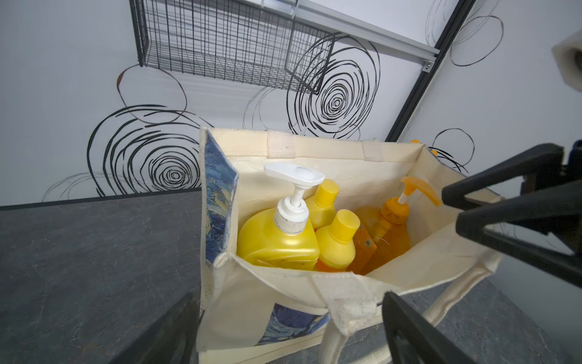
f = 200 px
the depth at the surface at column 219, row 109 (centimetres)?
Maybe 50.1 centimetres.
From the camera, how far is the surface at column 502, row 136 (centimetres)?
54.4 centimetres or so.
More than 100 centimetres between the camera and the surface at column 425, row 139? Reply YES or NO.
NO
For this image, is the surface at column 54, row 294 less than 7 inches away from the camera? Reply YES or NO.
NO
